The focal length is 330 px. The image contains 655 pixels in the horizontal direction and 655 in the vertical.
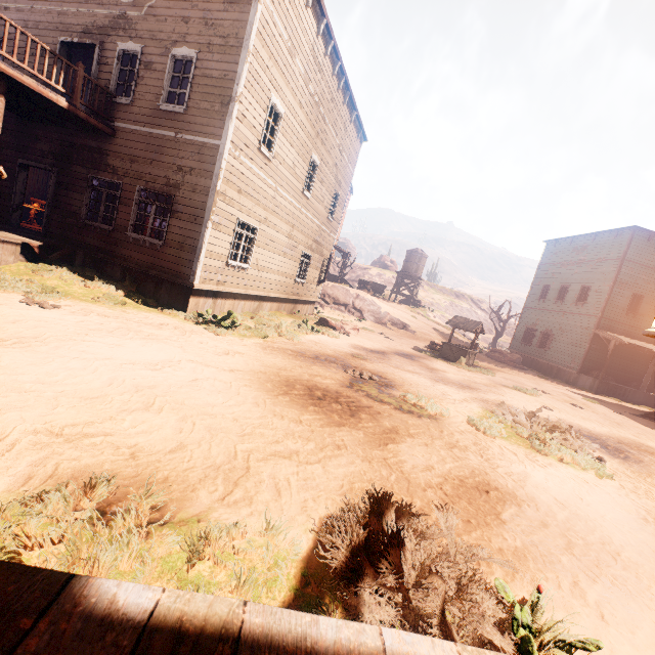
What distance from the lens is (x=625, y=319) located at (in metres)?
22.3

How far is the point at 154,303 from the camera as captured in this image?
9992mm

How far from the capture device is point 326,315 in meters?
22.8

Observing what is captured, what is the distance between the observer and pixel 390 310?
88.8 feet

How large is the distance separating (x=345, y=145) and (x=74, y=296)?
584 inches

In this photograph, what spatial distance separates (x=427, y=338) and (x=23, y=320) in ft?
73.1

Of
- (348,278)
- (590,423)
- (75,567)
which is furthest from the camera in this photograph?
(348,278)

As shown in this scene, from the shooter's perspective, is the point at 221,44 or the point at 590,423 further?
the point at 590,423

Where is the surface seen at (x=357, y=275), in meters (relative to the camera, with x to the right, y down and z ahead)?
(4.98, -8.53, 54.03)

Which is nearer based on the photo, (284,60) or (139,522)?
(139,522)

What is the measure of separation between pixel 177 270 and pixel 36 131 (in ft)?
24.5

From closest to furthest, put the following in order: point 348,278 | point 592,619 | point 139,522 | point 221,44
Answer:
point 139,522
point 592,619
point 221,44
point 348,278

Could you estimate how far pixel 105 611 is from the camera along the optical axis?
2.94 ft

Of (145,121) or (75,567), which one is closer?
(75,567)

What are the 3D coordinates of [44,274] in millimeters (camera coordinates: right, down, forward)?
(-7439, -1386, 8609)

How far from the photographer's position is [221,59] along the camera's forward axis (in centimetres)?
905

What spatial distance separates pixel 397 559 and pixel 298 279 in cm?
1517

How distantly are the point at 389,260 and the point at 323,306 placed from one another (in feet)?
132

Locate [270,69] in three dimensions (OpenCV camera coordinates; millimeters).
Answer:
(-1726, -7854, 9953)

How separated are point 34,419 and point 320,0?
1440cm

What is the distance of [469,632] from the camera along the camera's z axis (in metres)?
2.02

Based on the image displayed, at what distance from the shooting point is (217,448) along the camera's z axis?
140 inches

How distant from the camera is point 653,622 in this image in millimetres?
2840
